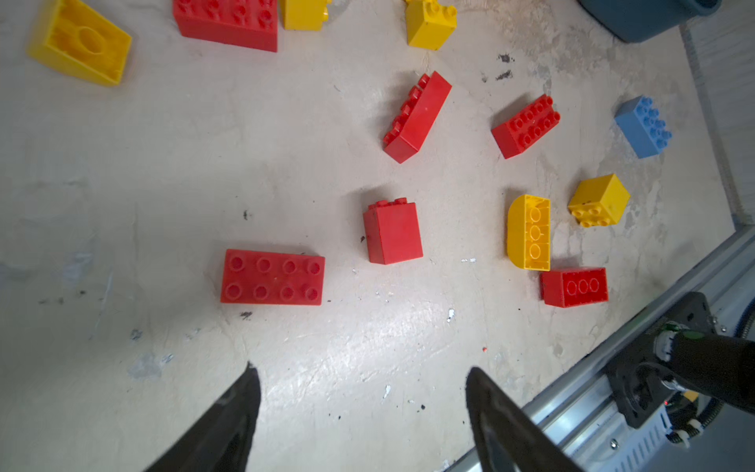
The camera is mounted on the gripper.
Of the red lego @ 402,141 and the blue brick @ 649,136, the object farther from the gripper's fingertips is the blue brick.
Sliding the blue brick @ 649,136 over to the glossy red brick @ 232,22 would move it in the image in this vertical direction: up.
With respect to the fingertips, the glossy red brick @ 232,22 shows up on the left side of the frame.
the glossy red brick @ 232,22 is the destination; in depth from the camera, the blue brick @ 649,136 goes closer
